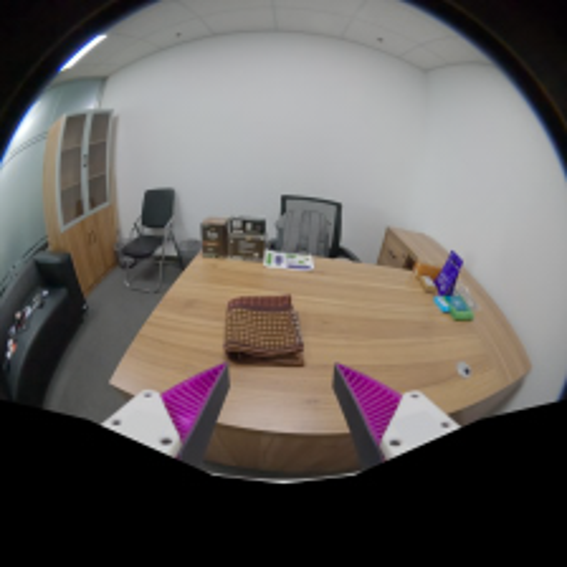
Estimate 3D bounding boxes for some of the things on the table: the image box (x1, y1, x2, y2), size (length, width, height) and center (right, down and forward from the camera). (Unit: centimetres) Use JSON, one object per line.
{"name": "brown woven cloth", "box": [225, 296, 304, 367], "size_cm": [17.5, 17.4, 4.9], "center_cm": [-5.0, 11.4, 52.2]}

